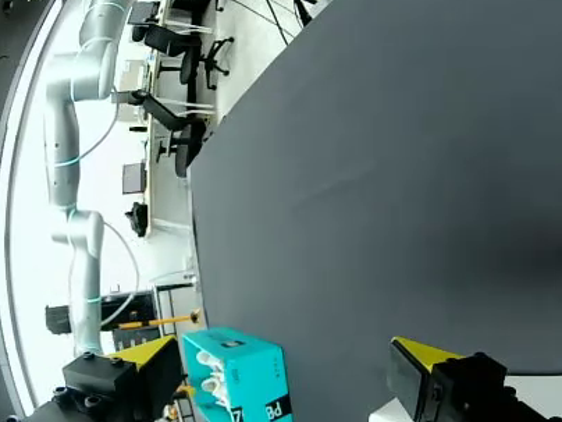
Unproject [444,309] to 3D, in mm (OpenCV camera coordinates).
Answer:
(212, 125, 322)

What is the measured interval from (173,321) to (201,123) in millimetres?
1853

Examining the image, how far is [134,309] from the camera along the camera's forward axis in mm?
2448

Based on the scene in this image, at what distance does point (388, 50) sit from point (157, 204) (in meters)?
3.374

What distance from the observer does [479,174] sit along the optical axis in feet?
0.947

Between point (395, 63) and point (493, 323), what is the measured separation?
0.383 metres

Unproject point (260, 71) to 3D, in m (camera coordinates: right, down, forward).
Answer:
(-0.172, -1.184, 2.298)

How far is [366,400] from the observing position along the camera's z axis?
42.0 cm

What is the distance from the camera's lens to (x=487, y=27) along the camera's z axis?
0.819ft

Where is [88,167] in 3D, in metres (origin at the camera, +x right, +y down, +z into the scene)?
(-2.303, -0.555, 2.955)

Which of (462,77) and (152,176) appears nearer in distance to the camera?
(462,77)

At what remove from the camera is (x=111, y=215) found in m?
3.014

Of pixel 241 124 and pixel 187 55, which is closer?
pixel 241 124

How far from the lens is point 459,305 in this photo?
304 mm

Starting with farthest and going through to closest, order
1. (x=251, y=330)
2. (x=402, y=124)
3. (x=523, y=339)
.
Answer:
(x=251, y=330) → (x=402, y=124) → (x=523, y=339)

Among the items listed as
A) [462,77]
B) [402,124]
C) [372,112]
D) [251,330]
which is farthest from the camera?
[251,330]

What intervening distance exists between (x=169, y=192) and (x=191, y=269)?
0.974 meters

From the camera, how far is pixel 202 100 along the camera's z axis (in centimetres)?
357.5

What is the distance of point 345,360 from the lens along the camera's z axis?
47.2 cm

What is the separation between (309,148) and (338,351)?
38.8 cm

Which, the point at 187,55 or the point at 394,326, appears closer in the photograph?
the point at 394,326

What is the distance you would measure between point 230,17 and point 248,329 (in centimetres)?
348.4

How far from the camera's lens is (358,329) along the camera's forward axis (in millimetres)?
450
